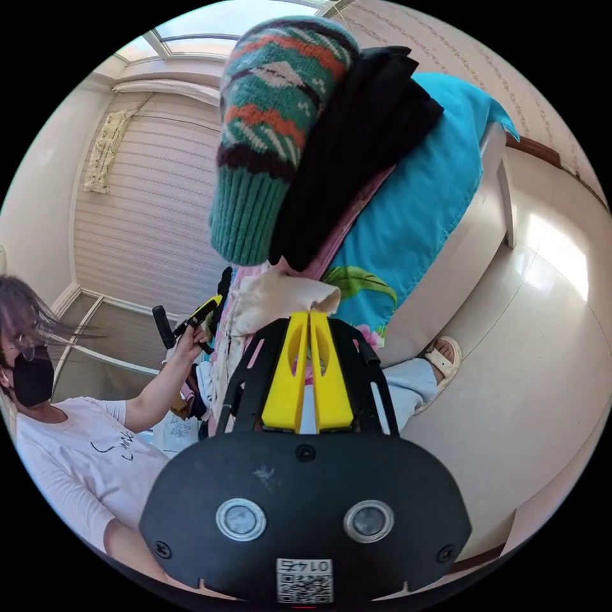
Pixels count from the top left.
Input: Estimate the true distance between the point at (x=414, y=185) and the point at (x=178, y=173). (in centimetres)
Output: 224.6 centimetres
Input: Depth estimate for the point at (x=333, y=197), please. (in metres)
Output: 0.206 metres
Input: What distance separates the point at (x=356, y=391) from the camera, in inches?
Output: 2.7 inches
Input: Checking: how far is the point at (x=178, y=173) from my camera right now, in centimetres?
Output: 123.9 centimetres
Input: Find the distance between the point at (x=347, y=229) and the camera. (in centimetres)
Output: 22.4 centimetres
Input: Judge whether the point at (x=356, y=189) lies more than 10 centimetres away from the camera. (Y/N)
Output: Y
